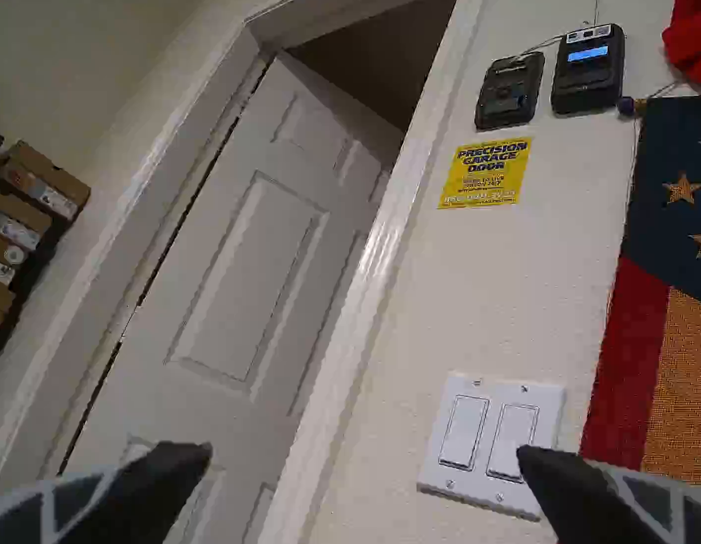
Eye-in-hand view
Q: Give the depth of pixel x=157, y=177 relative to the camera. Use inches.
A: 49.2 inches
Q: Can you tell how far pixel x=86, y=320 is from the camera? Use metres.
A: 1.089 metres
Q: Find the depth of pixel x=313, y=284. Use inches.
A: 54.9 inches
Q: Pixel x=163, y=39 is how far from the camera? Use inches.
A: 74.7 inches
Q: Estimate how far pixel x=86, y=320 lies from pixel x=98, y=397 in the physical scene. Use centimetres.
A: 18.1 centimetres
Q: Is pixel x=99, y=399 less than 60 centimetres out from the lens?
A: no
